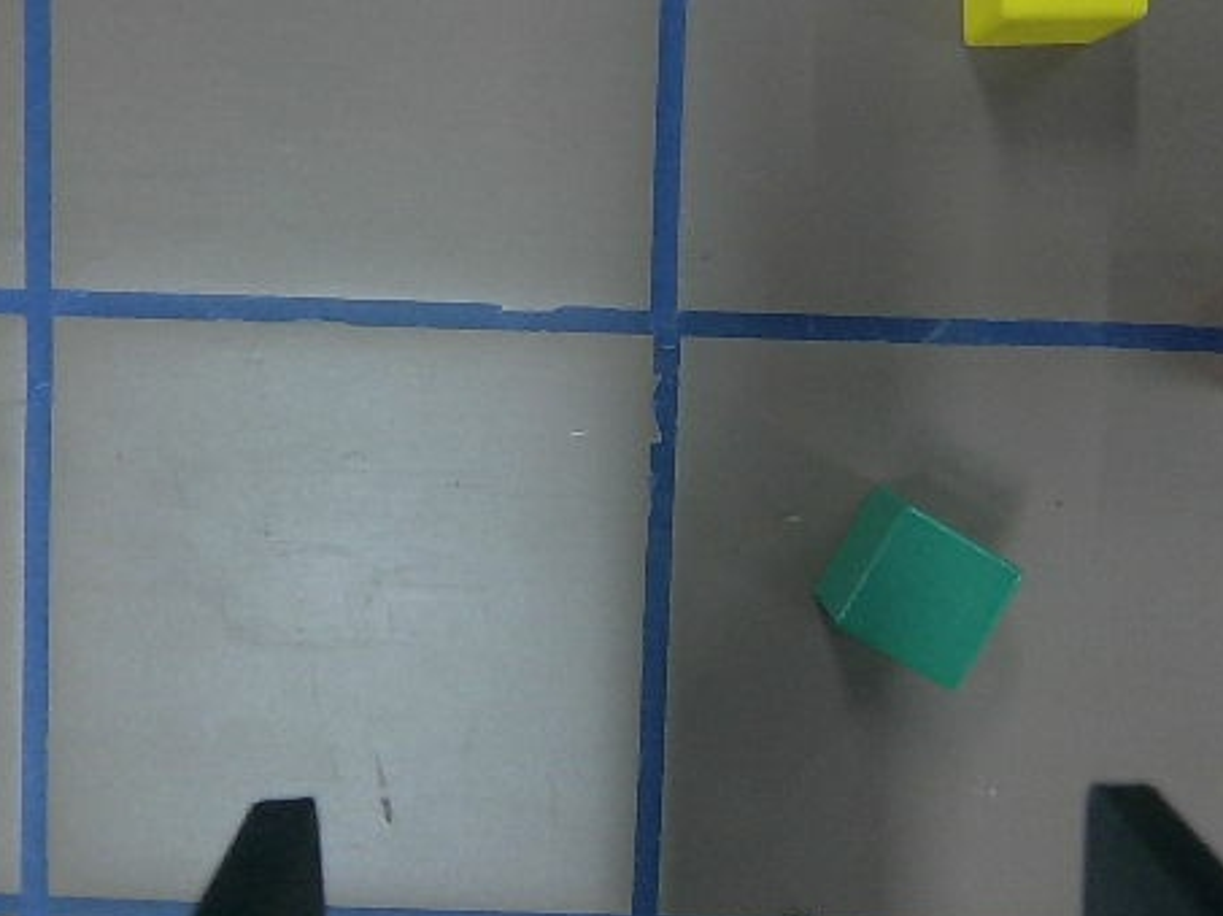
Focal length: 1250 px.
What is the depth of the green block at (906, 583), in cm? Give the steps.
True span ≈ 5.9 cm
Opposite edges: (842, 548), (991, 630)
Span in pixels = √((991 - 842)² + (630 - 548)²) = 170 px
Depth = focal length · true span / span in pixels = 1250 · 5.9 / 170 = 43.4 cm
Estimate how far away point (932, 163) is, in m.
0.47
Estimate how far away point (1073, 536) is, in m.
0.48
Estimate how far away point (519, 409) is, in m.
0.48
